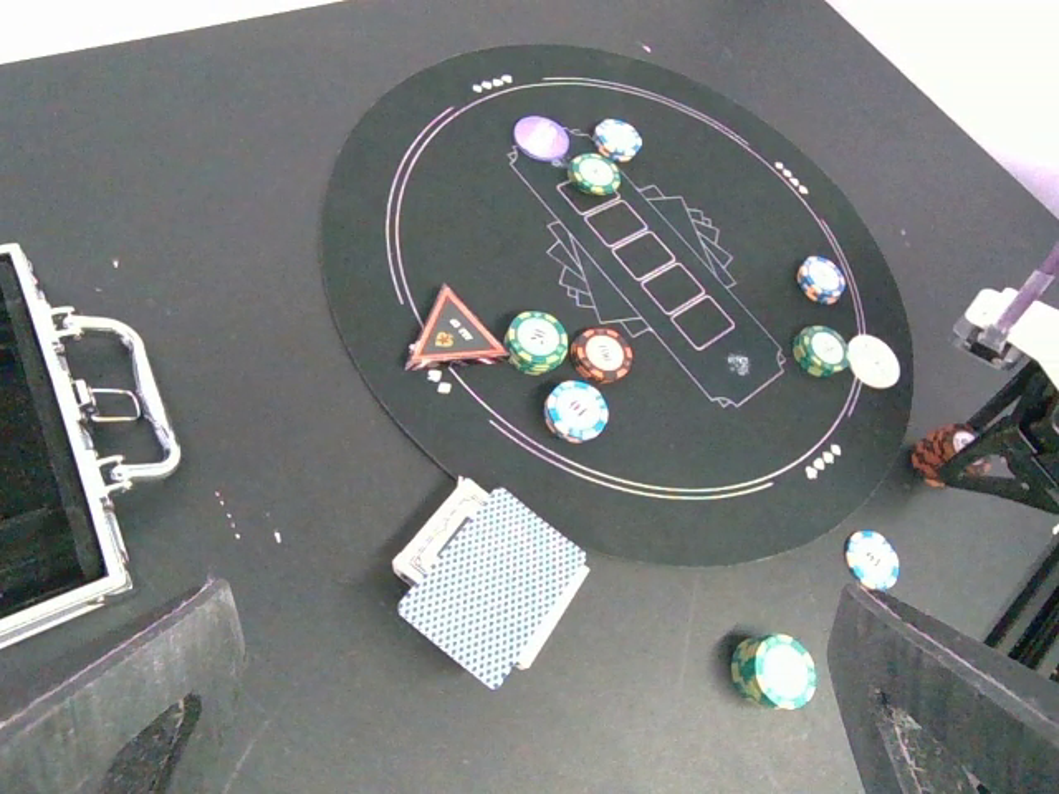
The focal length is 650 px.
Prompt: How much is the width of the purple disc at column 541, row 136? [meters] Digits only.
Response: 0.048

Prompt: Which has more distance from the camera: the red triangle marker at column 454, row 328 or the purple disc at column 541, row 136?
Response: purple disc

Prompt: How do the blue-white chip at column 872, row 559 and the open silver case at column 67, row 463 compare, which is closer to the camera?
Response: open silver case

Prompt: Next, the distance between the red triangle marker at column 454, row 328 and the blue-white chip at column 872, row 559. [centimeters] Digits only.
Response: 32.6

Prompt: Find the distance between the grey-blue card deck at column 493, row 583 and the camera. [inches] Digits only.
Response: 13.3

